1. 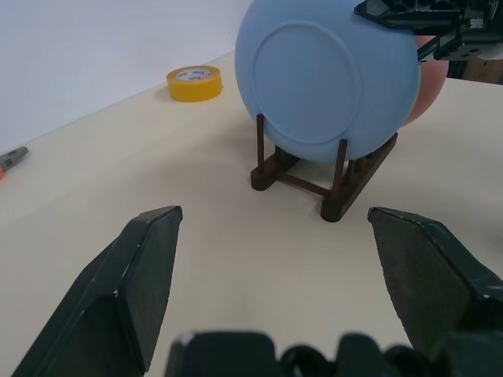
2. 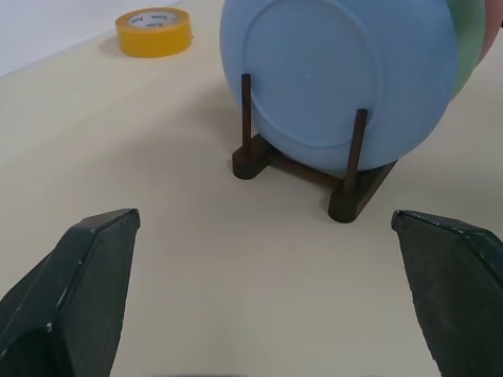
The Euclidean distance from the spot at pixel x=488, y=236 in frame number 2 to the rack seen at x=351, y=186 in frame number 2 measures 9 inches.
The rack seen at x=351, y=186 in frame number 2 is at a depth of 12 inches.
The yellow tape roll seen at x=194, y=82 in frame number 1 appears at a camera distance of 21 inches.
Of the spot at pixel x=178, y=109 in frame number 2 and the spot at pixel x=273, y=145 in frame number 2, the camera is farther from the spot at pixel x=178, y=109 in frame number 2.
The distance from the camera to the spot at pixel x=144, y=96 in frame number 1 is 23 inches.
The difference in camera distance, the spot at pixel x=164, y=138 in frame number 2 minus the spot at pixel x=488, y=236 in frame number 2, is 12 inches.
